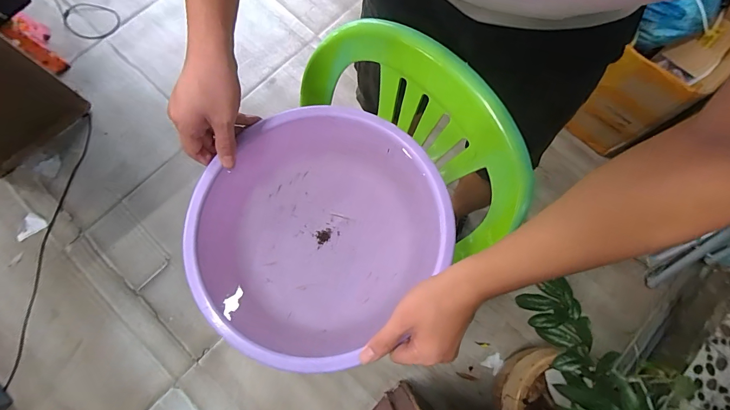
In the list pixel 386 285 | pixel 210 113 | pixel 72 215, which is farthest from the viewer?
pixel 72 215

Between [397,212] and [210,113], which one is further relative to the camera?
[397,212]

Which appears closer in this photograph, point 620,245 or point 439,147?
point 620,245

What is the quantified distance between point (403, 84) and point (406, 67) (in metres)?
0.025

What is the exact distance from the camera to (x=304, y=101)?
2.013 ft

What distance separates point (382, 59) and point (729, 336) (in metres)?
1.455

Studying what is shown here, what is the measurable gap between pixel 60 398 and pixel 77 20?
140.0cm

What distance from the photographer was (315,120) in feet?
1.731

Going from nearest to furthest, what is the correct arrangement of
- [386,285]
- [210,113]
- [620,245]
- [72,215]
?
1. [620,245]
2. [210,113]
3. [386,285]
4. [72,215]

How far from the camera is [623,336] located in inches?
44.68

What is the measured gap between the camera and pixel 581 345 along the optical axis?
576mm

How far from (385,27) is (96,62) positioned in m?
1.409

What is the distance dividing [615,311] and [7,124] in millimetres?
2012

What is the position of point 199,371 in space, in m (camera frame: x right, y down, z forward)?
(-0.506, 0.509, 1.113)

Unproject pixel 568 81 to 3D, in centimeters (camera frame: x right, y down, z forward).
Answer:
(31.5, -19.1, 56.3)

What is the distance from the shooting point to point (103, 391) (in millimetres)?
1100

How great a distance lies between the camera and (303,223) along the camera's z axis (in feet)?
1.712

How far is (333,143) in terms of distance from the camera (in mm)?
533

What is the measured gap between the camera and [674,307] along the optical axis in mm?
1160

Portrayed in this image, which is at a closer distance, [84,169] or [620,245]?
[620,245]

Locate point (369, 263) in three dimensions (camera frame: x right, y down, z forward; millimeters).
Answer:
(6, 81, 500)

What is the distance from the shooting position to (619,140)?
1.175m

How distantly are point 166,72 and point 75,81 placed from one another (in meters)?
0.312
